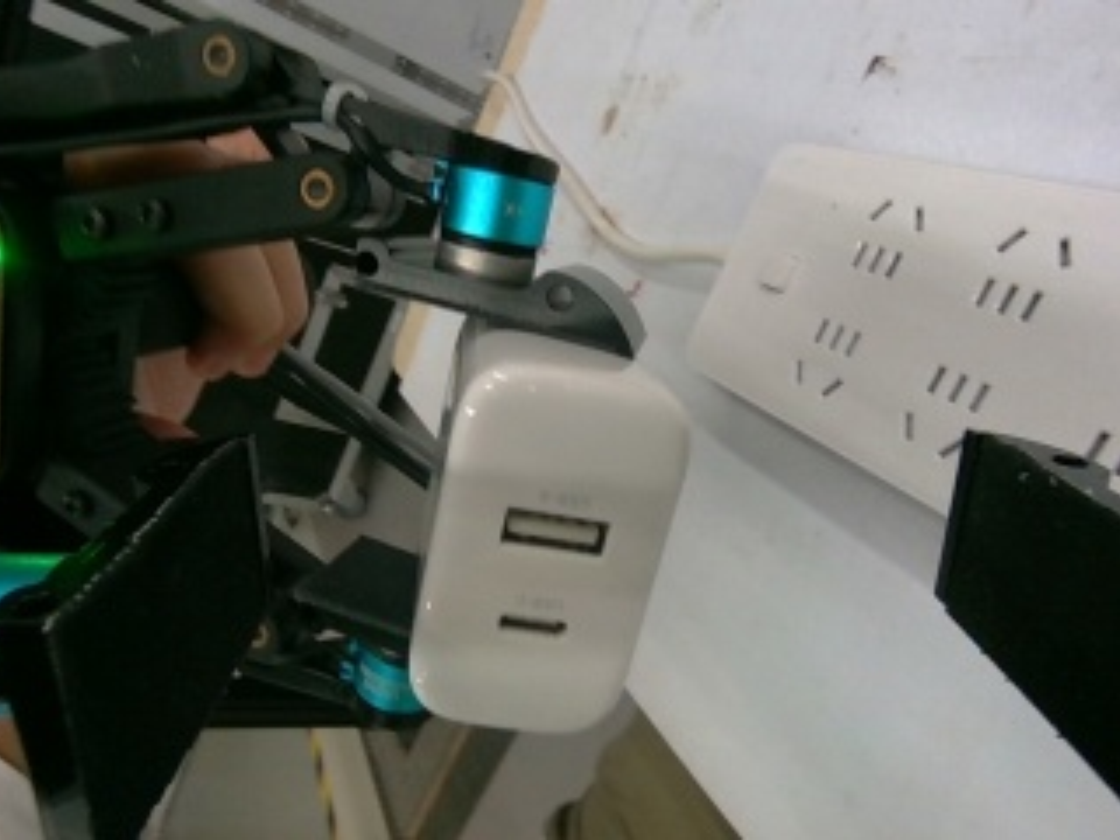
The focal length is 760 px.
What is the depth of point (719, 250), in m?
0.307
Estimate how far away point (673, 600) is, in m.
0.302
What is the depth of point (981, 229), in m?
0.202
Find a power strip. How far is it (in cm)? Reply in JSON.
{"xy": [946, 299], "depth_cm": 20.6}
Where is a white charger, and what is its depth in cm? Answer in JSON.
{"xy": [565, 439], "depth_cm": 7.3}
